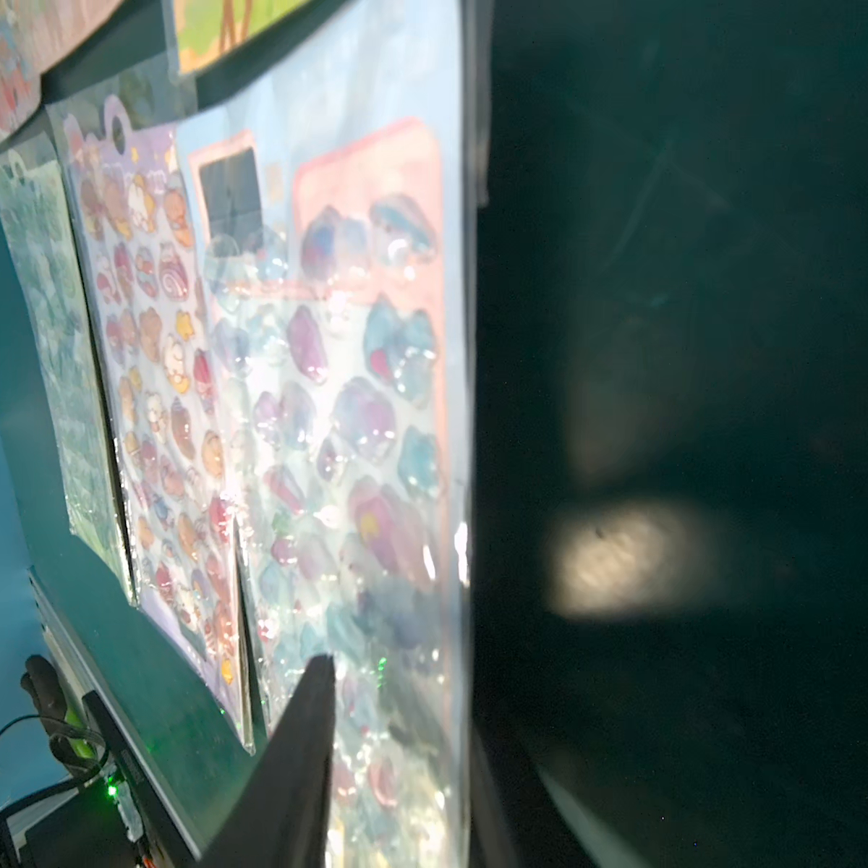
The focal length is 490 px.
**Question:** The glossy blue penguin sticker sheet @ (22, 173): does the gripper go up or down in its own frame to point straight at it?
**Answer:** up

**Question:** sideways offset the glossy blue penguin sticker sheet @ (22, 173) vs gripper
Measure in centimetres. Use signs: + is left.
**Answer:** 16.4

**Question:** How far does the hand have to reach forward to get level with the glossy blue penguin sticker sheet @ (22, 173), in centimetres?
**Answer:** 17.2

